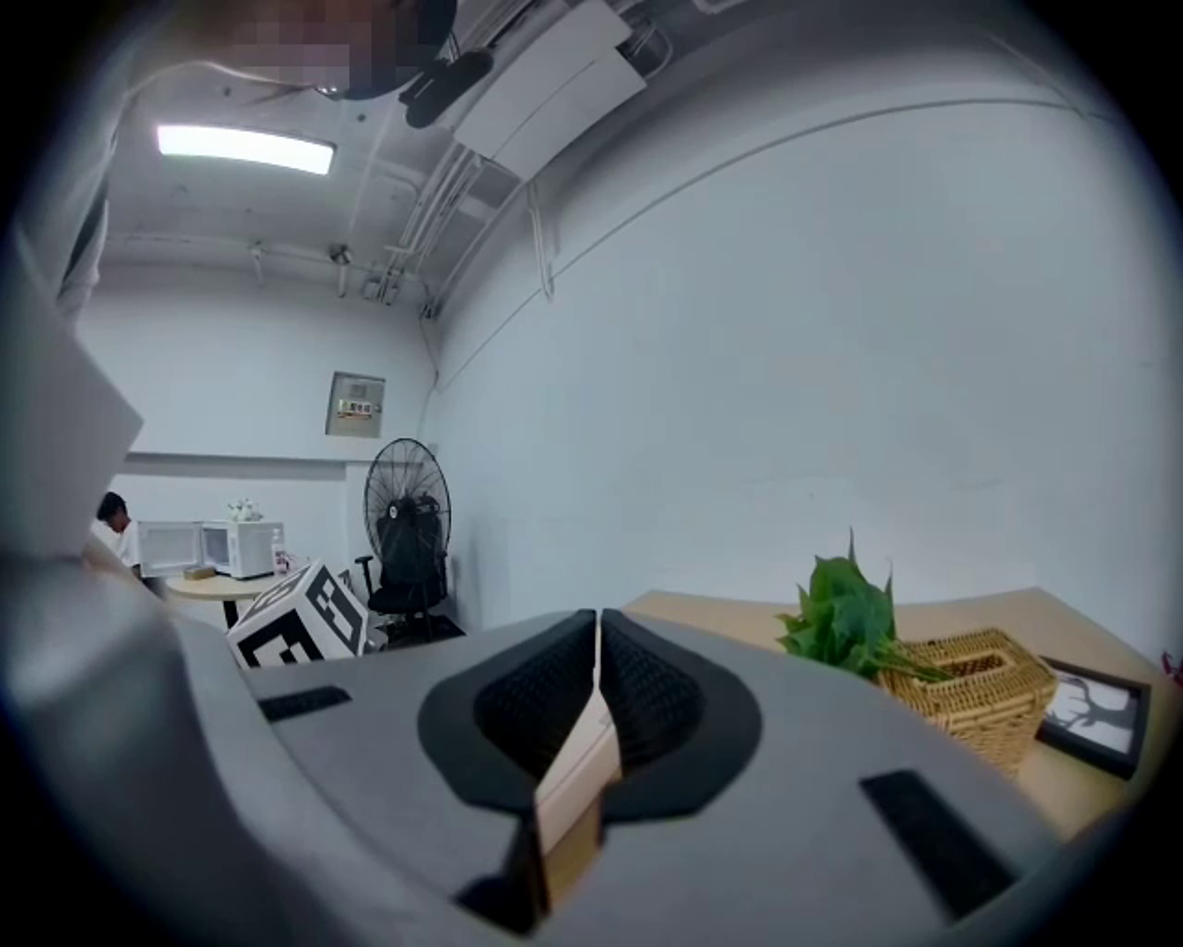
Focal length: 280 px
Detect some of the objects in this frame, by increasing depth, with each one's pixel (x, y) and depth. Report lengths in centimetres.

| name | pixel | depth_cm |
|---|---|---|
| black standing fan | [407, 504] | 131.7 |
| black office chair | [413, 579] | 137.3 |

